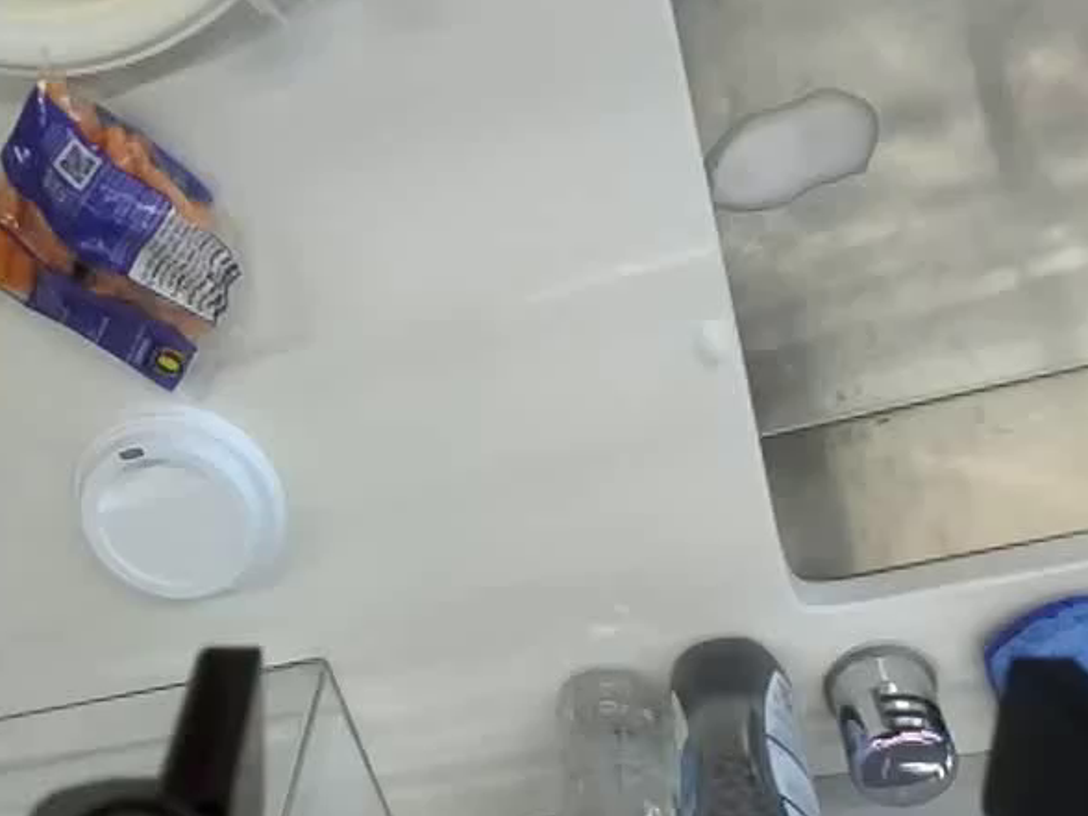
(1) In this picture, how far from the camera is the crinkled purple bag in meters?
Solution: roughly 0.474 m
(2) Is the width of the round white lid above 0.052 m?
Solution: yes
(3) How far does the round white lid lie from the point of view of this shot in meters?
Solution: roughly 0.563 m
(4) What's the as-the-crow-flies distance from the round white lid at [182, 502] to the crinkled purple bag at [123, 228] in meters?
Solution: roughly 0.127 m
